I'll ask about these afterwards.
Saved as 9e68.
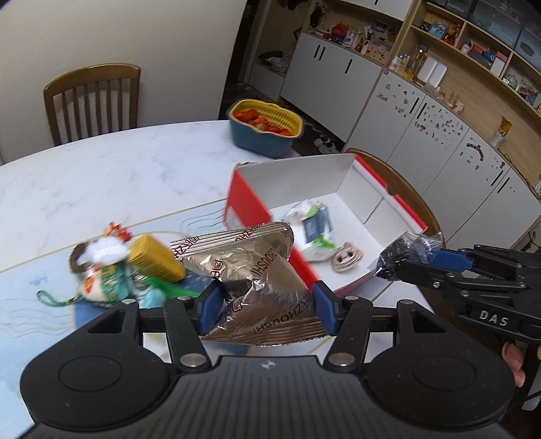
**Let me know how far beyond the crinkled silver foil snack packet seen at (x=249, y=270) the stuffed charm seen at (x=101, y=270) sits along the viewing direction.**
roughly 13.0 centimeters

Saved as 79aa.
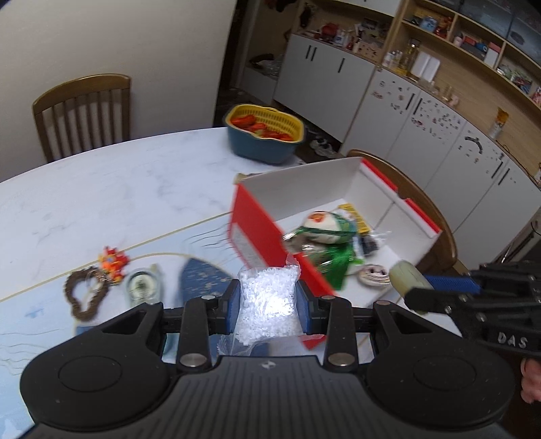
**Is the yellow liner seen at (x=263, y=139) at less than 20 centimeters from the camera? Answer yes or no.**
no

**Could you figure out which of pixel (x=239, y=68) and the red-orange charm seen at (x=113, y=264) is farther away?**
pixel (x=239, y=68)

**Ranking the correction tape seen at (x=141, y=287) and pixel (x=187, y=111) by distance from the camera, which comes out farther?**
pixel (x=187, y=111)

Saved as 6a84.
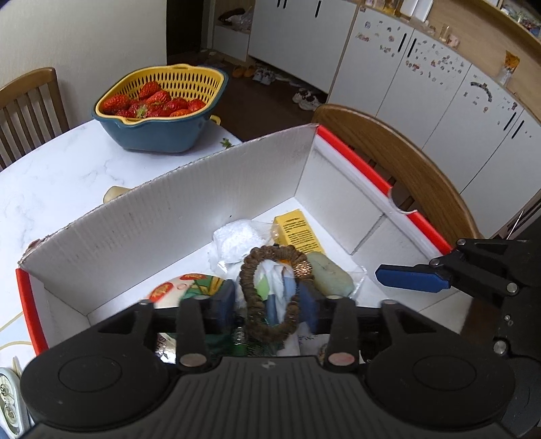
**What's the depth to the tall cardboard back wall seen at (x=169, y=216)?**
roughly 19.2 centimeters

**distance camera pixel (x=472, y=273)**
roughly 11.6 centimeters

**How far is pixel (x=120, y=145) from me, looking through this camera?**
roughly 31.0 centimeters

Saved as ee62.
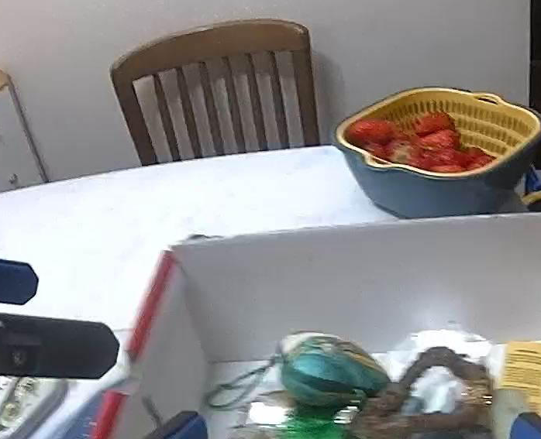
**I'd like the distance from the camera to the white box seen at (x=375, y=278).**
roughly 37.5 centimeters

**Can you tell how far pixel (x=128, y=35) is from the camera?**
roughly 133.2 centimeters

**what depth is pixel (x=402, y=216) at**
roughly 54.8 centimeters

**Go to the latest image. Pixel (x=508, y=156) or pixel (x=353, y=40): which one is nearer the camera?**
pixel (x=508, y=156)

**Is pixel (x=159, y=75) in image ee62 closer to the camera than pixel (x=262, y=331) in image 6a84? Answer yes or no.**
no

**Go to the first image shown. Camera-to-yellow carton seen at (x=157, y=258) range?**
roughly 28.0 centimeters

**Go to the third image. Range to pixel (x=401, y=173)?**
roughly 43.6 centimeters

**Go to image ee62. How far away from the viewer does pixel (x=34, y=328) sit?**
roughly 16.5 centimeters

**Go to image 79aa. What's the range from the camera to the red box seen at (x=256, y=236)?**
roughly 31.5 centimeters

